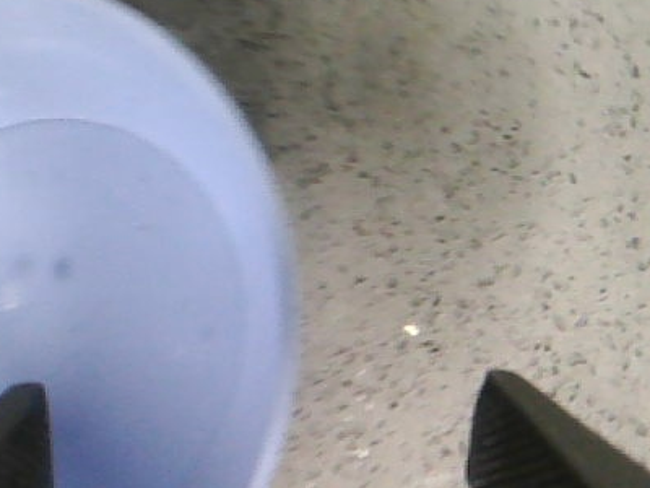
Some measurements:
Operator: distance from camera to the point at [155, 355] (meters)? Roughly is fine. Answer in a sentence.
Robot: As far as I can tell, the point at [155, 355] is 0.21 meters from the camera.
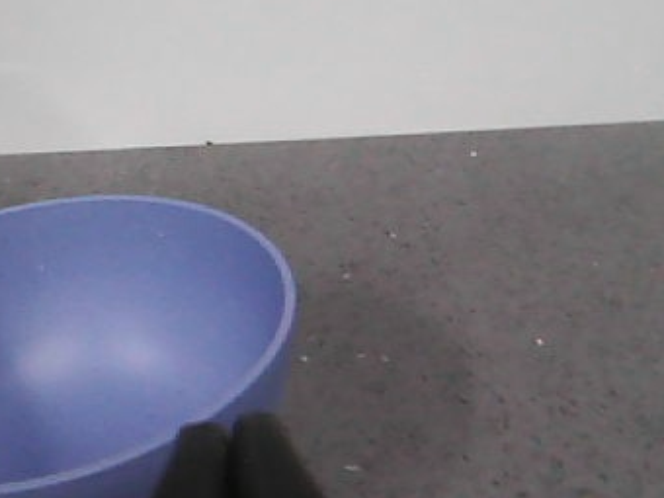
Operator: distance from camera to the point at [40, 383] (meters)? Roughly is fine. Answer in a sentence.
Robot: As far as I can tell, the point at [40, 383] is 0.33 meters from the camera.
